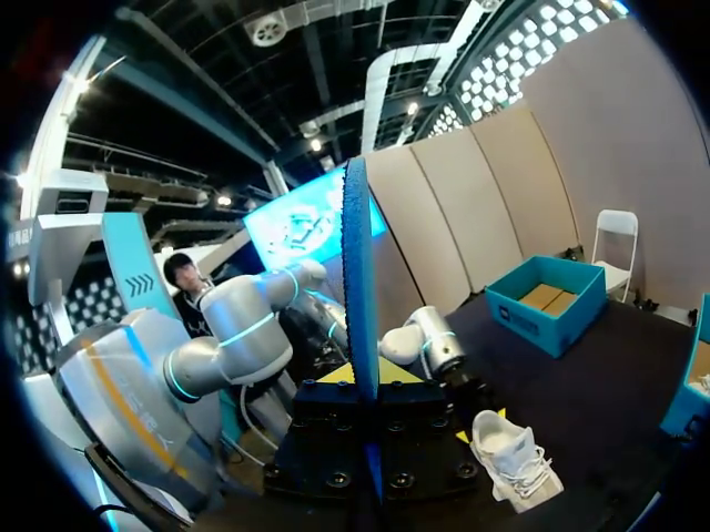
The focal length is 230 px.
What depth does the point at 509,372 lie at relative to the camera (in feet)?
1.767

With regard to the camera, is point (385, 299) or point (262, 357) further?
point (385, 299)

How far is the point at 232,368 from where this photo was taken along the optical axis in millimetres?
336

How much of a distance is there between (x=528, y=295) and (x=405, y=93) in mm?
5673

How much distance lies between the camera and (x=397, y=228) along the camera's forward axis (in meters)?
2.044

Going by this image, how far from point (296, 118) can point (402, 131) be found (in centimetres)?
303.9

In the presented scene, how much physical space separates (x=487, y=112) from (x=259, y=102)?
4649 mm

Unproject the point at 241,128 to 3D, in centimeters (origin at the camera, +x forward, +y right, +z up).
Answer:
(345.6, -257.4, 287.4)

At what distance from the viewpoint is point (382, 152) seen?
198.0 cm

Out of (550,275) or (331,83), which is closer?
(550,275)

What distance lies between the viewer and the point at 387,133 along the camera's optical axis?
18.681ft

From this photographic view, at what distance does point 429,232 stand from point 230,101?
3923 mm

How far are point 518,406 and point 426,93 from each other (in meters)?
6.142

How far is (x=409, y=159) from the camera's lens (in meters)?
2.119

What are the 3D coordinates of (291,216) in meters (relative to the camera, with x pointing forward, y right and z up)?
(1.773, -0.643, 0.452)

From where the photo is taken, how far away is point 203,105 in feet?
7.481

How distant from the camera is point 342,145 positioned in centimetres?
572.9

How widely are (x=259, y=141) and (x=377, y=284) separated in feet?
14.749

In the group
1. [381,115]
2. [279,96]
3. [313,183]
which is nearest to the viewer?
[313,183]

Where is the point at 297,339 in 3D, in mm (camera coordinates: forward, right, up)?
(2296, -765, -703)

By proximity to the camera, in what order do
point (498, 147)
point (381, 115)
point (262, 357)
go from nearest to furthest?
1. point (262, 357)
2. point (498, 147)
3. point (381, 115)

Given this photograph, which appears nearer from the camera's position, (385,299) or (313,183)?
(313,183)

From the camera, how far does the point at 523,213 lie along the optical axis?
7.289 ft
